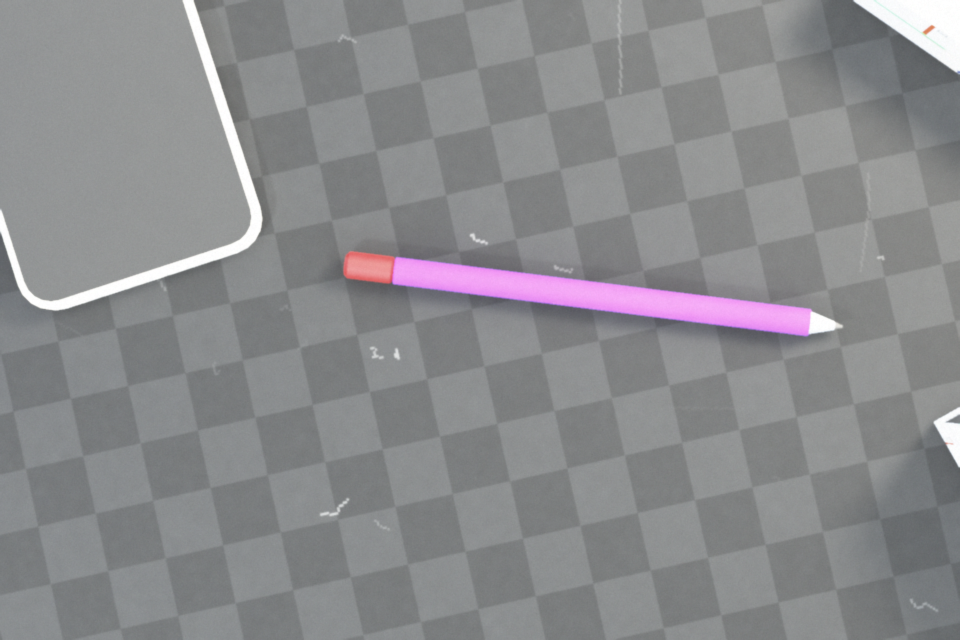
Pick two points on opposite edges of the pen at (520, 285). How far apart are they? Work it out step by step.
True span ≈ 14.7 cm
Edge pixels: (344, 264), (842, 326)
Apparent span = √((842 - 344)² + (326 - 264)²) = 502 px
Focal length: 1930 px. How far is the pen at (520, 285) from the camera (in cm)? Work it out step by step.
Depth = focal length · true span / apparent span = 1930 · 14.7 / 502 = 56.5 cm
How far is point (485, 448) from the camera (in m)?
0.569
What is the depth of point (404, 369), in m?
0.570
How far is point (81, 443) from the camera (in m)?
0.569
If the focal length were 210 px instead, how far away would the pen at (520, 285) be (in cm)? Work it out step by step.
Depth = focal length · true span / apparent span = 210 · 14.7 / 502 = 6.1 cm
